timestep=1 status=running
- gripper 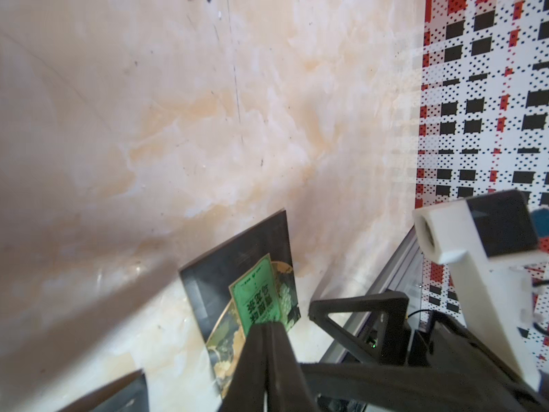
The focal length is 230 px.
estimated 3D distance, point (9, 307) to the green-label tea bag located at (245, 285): 4.1 inches
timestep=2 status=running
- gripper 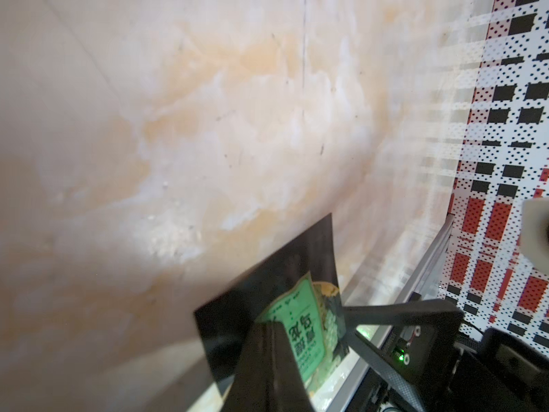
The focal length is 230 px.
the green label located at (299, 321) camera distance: 4.5 inches
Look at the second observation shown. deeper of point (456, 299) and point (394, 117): point (456, 299)
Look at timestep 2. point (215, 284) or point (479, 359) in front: point (215, 284)
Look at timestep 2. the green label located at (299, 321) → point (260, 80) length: 3.9 inches
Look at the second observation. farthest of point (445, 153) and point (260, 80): point (445, 153)
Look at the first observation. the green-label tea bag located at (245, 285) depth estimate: 5.8 inches
